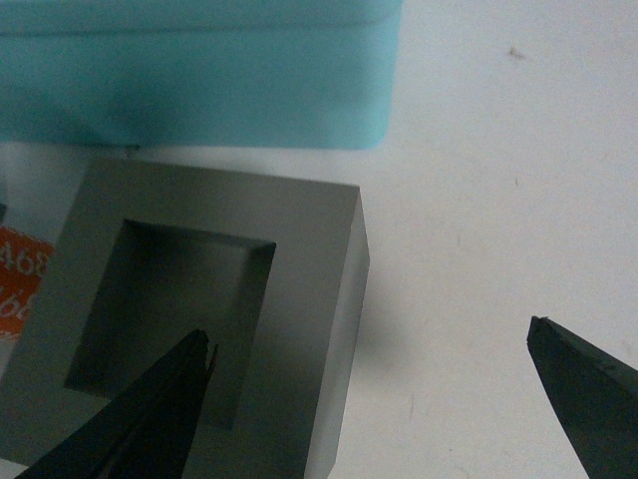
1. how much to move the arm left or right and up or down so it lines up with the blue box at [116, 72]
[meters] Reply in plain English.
Roughly 0.090 meters left and 0.050 meters up.
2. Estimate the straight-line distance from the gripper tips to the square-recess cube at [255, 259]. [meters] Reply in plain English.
It's 0.040 meters.
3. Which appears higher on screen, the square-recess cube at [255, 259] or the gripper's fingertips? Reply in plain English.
In the image, the square-recess cube at [255, 259] appears higher than the gripper's fingertips.
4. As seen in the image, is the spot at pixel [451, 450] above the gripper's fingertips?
No.
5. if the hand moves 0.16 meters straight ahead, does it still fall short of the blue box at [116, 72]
no
